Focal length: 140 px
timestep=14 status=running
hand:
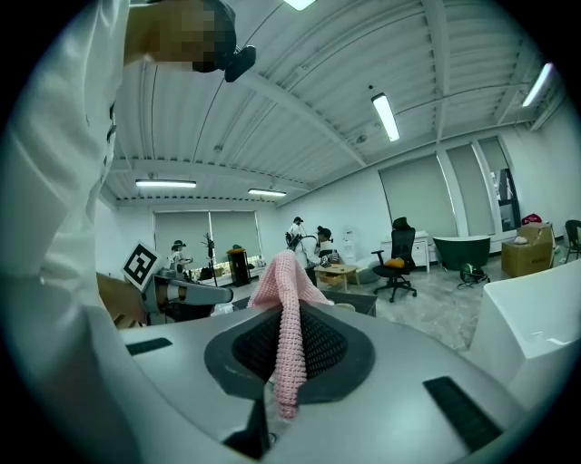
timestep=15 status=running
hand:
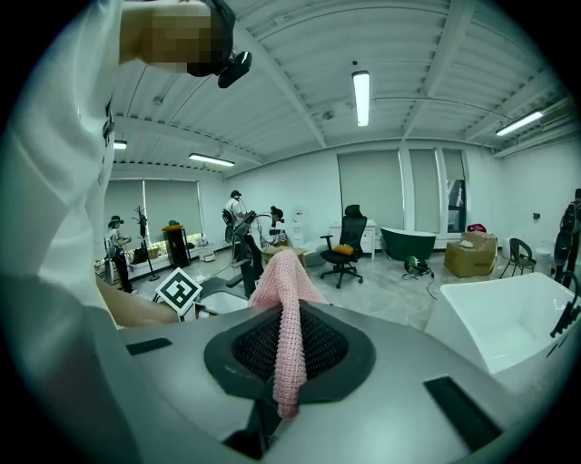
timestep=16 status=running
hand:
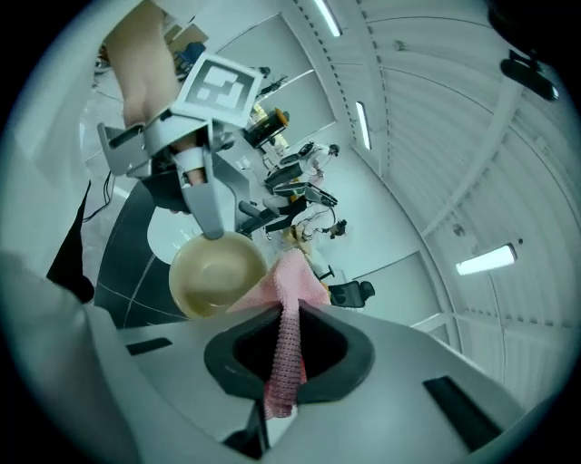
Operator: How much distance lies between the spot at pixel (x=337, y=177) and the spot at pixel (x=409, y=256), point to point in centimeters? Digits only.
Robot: 296
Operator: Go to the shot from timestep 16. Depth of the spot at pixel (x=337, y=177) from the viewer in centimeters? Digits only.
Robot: 395
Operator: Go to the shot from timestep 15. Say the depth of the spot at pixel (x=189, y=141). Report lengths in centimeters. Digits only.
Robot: 187
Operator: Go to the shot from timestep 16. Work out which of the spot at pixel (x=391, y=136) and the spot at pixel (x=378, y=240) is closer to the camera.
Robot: spot at pixel (x=391, y=136)
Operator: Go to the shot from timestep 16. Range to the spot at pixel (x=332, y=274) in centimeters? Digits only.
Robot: 205
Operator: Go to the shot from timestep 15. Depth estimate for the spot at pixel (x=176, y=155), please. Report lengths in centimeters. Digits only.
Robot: 250
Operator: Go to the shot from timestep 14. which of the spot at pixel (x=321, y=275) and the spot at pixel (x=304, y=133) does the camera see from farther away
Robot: spot at pixel (x=321, y=275)
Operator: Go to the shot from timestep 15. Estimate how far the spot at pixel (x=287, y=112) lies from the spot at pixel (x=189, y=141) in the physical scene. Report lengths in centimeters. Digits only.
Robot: 184
